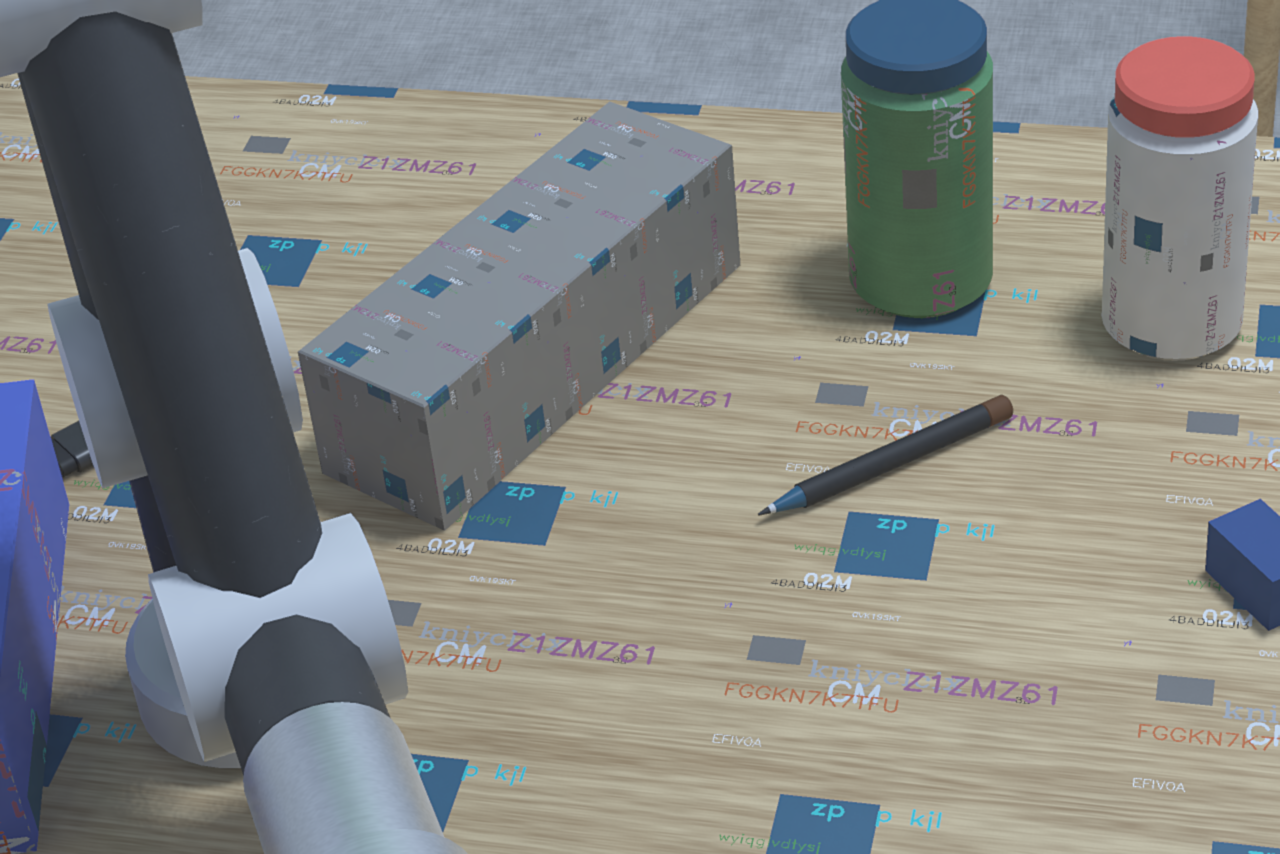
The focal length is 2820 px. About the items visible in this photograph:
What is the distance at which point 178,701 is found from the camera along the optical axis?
1060 millimetres

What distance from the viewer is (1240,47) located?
259.9cm

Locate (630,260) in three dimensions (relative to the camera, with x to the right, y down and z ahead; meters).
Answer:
(-0.004, -0.072, 1.216)

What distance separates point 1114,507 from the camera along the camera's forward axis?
1151mm

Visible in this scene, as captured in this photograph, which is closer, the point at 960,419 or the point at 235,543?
the point at 235,543

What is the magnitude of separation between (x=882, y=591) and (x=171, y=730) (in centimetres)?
28.4

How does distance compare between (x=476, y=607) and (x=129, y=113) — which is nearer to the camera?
(x=129, y=113)

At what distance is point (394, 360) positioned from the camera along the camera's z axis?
115.2 centimetres

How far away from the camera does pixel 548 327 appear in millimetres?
1182

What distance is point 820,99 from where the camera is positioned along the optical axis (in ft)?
8.49

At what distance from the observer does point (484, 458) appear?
46.34 inches

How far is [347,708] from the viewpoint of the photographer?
911mm

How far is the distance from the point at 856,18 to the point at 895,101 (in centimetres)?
4.4

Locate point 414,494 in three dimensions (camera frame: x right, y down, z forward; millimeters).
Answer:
(-93, 28, 1170)

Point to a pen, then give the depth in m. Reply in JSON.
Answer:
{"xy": [893, 455], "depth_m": 1.172}

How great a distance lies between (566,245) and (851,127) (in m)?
0.13

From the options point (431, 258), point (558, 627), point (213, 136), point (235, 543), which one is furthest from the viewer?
point (213, 136)

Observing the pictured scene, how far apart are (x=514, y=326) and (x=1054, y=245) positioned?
27.5cm

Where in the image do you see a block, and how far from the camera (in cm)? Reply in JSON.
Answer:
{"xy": [1248, 559], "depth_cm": 108.4}
